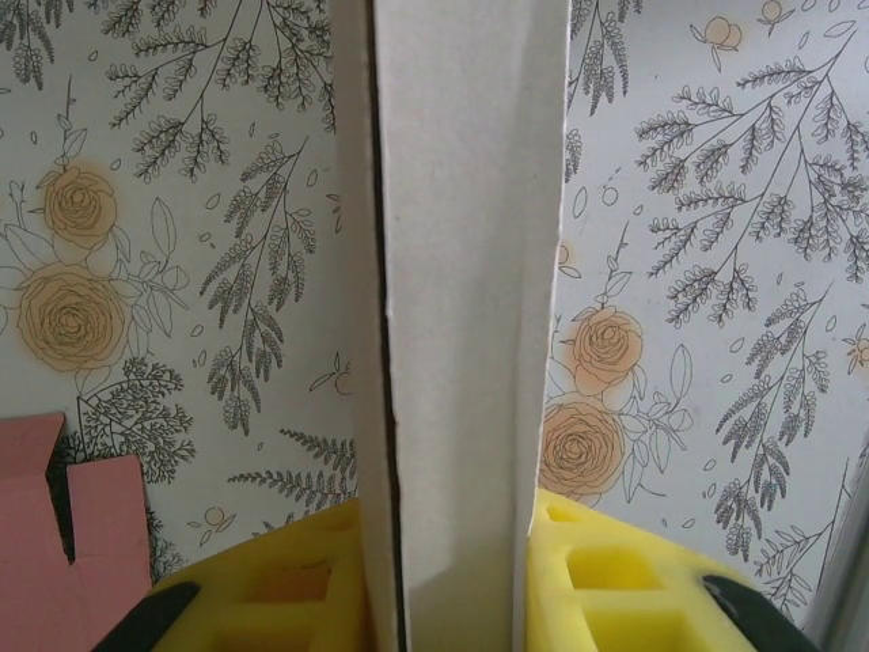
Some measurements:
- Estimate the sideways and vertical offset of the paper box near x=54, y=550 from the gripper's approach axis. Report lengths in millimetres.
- In the end effector's frame, pointing the fingers straight at the paper box near x=54, y=550 calls for a shift of 139 mm left and 82 mm down.
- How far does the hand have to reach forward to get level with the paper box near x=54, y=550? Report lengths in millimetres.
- About 64 mm along the axis.
